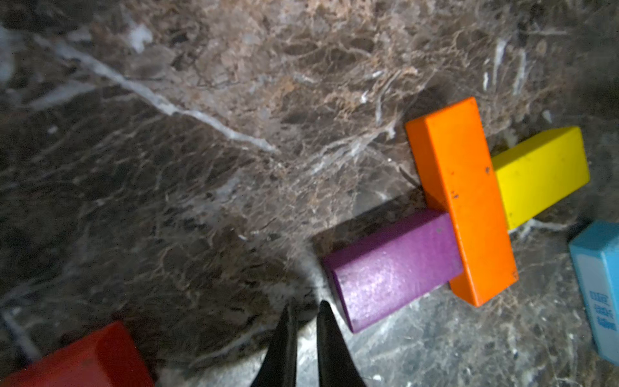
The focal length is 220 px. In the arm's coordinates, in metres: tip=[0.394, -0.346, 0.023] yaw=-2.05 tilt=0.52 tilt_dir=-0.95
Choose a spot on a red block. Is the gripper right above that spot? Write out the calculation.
Red block: pixel (84, 362)
Spot straight below the gripper: (302, 306)
Gap right in the picture ≈ -0.072 m
Gap up in the picture ≈ 0.001 m
Picture right, in the arm's axes = (cos(yaw), sin(yaw)) = (cos(-2.05), sin(-2.05)) = (-0.461, -0.887)
Picture up, in the arm's axes = (-sin(yaw), cos(yaw)) = (0.887, -0.461)
Move = gap right × picture right + gap up × picture up = -0.072 × (-0.461, -0.887) + 0.001 × (0.887, -0.461) = (0.034, 0.063) m
Goal = tip + move = (0.394, -0.346) + (0.034, 0.063) = (0.428, -0.283) m
Distance to move = √(0.034² + 0.063²) = 0.072 m
Lined up (within 0.02 m)? 0.072 ≥ 0.02, so no
